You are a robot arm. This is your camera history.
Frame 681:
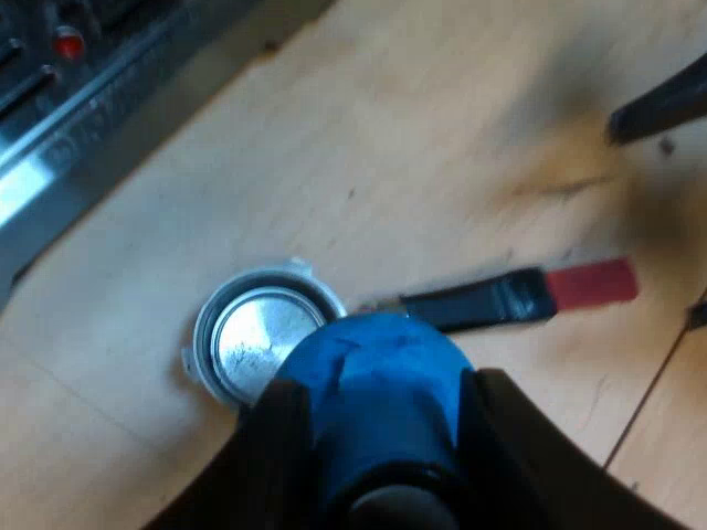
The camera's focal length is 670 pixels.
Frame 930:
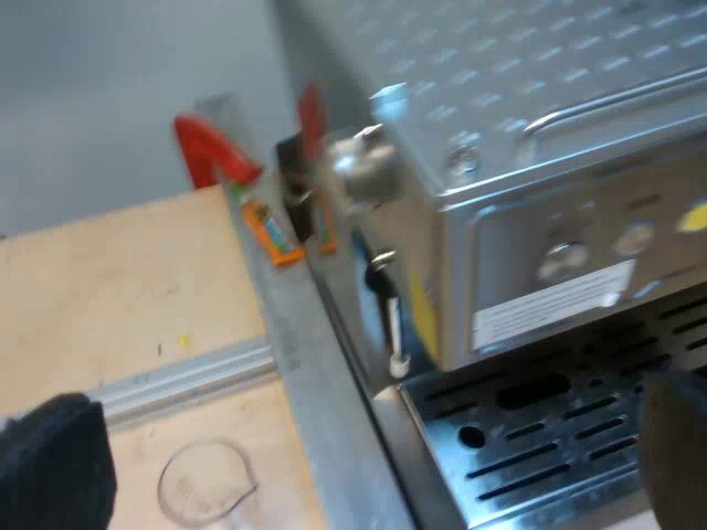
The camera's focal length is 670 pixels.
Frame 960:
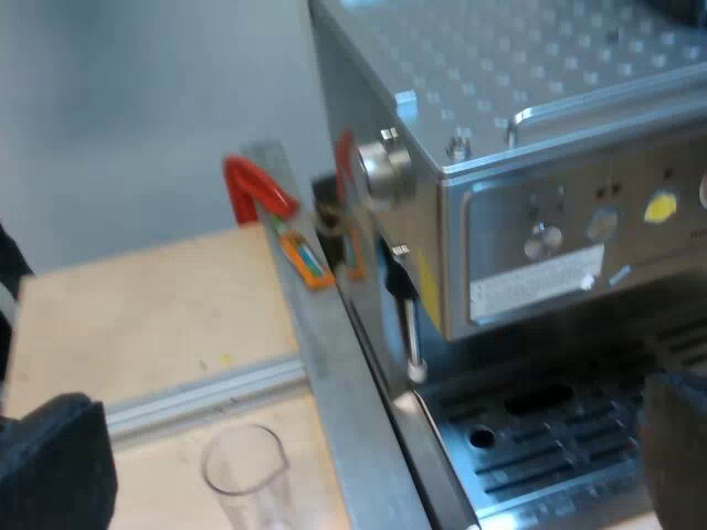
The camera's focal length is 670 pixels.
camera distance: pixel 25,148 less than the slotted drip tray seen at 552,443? no
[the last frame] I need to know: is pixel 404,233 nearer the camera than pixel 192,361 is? yes
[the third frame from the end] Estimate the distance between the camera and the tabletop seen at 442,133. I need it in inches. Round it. The camera sees the tabletop seen at 442,133 at a depth of 14 in.
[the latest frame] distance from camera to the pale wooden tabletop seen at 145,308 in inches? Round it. Looking through the camera, the pale wooden tabletop seen at 145,308 is about 28 in away.
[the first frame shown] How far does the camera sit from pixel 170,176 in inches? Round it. From where the picture was taken, pixel 170,176 is about 12 in away.
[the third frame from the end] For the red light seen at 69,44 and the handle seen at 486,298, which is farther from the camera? Of the two, the red light seen at 69,44 and the handle seen at 486,298, the farther is the handle.
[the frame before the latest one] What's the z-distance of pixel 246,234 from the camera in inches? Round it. The estimated depth of pixel 246,234 from the camera is 24 in.
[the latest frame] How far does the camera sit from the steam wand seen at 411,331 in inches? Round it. Seen from the camera, the steam wand seen at 411,331 lies at a depth of 19 in.
